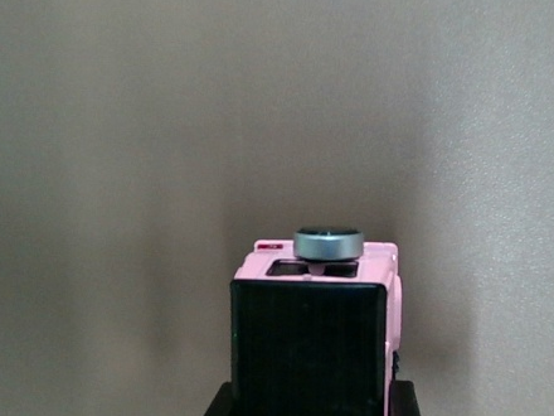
[request] What's the real length of the small grey round disc, longest dimension? In cm, please.
[reply] 2.0 cm
[request] How far from the camera would you say the jeep is? In cm, please.
[reply] 12.9 cm
[request] From this vantage point, how far off is the small grey round disc? In cm, please.
[reply] 14.1 cm
